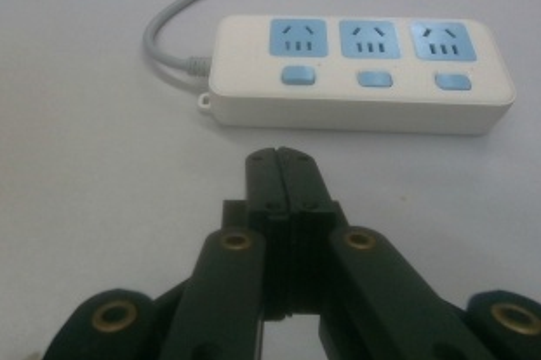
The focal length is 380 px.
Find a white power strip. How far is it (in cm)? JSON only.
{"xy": [400, 75], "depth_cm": 20.9}
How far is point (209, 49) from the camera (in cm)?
26.9
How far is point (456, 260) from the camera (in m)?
0.182
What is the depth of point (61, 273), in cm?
18.5
